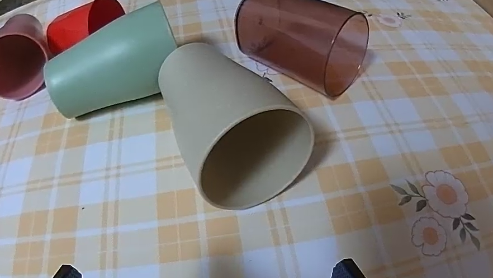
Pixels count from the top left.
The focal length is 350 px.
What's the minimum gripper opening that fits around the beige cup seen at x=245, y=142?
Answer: 6.1 cm
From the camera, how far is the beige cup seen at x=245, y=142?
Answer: 22.7 cm
